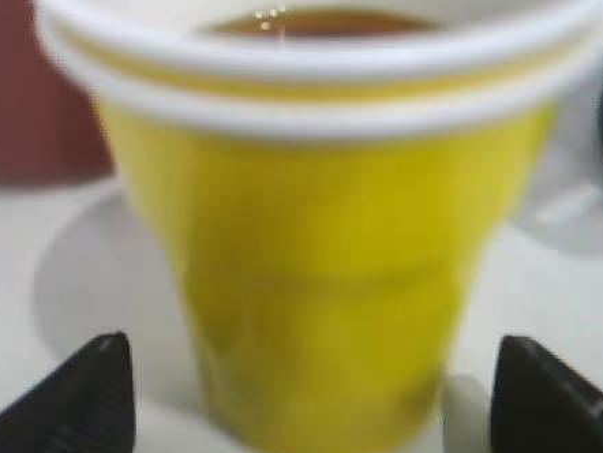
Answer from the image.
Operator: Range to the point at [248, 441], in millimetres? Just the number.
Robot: 131
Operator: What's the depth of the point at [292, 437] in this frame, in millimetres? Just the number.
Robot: 124
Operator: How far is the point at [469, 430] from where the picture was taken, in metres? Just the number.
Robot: 0.130
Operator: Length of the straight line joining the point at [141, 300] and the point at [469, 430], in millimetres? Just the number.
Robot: 80
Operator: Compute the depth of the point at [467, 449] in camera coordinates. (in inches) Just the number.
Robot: 5.0
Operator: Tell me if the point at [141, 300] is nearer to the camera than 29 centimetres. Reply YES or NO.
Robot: YES.
